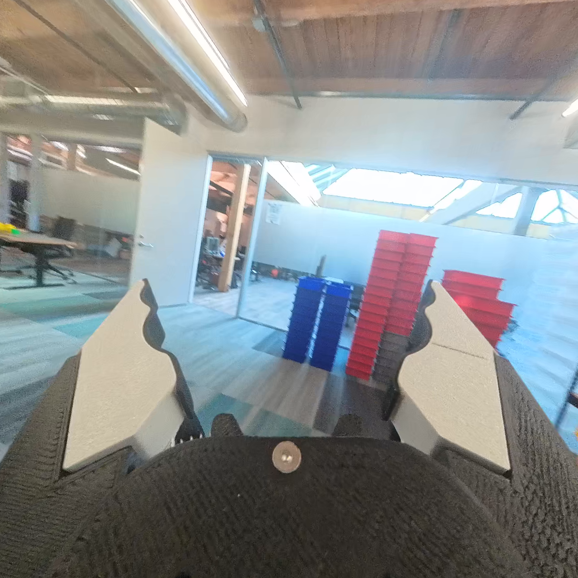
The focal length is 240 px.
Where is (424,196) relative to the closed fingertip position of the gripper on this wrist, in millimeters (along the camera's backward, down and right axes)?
(-3031, -1202, 1785)

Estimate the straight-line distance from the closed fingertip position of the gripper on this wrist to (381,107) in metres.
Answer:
3.719

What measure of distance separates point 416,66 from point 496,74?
0.838m

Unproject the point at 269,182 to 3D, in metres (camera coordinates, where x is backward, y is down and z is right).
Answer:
(-3.753, -1.652, -0.296)

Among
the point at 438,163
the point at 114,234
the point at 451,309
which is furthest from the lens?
the point at 114,234

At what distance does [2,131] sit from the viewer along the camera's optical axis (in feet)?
16.008

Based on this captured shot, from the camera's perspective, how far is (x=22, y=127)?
4.635 metres

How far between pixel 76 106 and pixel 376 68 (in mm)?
3994

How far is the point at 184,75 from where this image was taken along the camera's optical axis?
2.432 meters

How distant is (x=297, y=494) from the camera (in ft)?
0.147

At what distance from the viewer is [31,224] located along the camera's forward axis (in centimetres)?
495.0

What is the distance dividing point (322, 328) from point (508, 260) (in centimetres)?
226.6

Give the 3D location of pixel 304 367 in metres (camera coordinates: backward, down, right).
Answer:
(-2.612, 0.848, 0.170)

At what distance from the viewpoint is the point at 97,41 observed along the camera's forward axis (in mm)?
3301

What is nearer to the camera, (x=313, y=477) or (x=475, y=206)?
(x=313, y=477)

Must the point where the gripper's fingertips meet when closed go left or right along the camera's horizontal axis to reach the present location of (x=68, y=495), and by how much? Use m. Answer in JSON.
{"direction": "left", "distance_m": 0.044}

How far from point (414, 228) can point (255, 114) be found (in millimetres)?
2657

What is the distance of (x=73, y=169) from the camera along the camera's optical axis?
459.1cm

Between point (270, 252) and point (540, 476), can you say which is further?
point (270, 252)

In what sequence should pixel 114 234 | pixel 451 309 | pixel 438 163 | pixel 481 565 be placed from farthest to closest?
pixel 114 234 > pixel 438 163 > pixel 451 309 > pixel 481 565

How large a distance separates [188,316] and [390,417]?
370.6 centimetres

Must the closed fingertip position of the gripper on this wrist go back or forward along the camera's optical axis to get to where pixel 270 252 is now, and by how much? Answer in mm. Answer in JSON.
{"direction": "forward", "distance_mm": 3454}

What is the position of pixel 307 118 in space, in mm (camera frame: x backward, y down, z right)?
(-3194, -2242, 244)

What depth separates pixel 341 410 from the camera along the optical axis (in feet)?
6.552

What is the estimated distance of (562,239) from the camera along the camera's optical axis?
7.948ft

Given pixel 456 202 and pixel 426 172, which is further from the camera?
pixel 456 202

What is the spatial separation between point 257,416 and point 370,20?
3.667m
